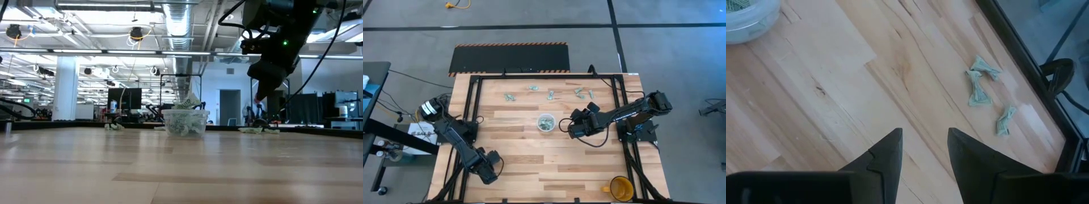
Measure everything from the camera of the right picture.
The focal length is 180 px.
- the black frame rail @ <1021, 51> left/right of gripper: right
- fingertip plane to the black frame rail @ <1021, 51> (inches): 9.4
